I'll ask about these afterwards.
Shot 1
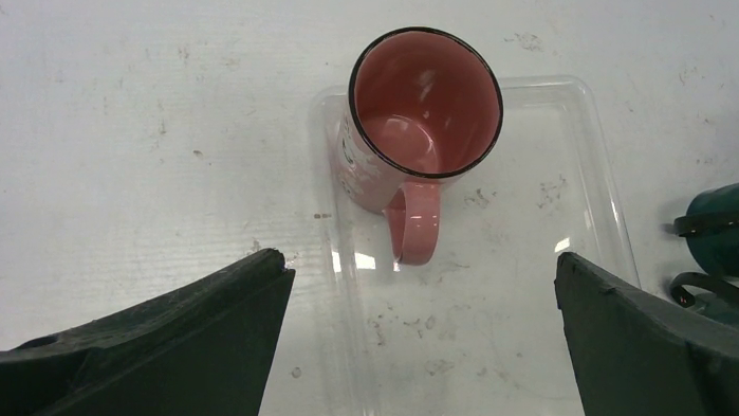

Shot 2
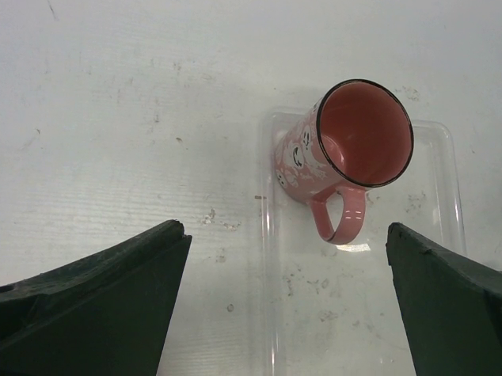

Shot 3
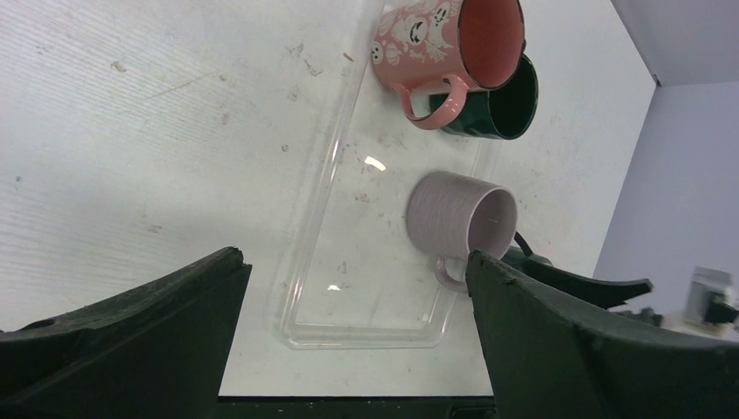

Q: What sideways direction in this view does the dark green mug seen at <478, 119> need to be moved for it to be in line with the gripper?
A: left
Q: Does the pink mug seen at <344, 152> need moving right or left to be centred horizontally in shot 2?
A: left
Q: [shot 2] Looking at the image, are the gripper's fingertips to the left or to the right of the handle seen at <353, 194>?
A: left
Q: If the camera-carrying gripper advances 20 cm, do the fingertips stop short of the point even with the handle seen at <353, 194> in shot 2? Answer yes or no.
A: no
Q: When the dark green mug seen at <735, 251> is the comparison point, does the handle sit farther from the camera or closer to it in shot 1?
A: closer
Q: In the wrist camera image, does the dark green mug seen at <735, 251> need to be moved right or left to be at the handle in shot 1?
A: left
